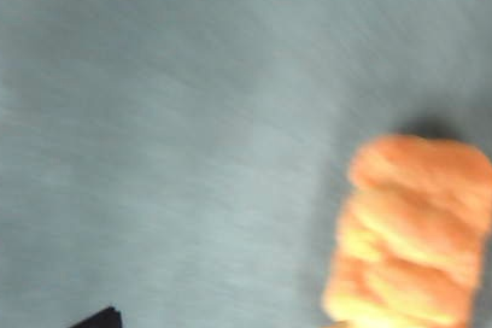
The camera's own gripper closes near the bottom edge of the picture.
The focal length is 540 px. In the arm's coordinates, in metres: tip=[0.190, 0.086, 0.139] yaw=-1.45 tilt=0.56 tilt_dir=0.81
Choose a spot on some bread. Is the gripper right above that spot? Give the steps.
Bread: at (410, 271)
Going straight down, the gripper lands at: (408, 282)
Gap right in the picture ≈ 0.000 m
Gap up in the picture ≈ 0.004 m
Picture right, in the arm's axes = (cos(yaw), sin(yaw)) = (cos(-1.45), sin(-1.45)) = (0.121, -0.993)
Picture up, in the arm's axes = (-sin(yaw), cos(yaw)) = (0.993, 0.121)
Move = gap right × picture right + gap up × picture up = 0.000 × (0.121, -0.993) + 0.004 × (0.993, 0.121) = (0.004, 0.000) m
Target = tip + move = (0.190, 0.086) + (0.004, 0.000) = (0.194, 0.086) m
Distance to move = √(0.004² + 0.000²) = 0.004 m
Lined up (within 0.02 m)? 0.004 < 0.02, so yes
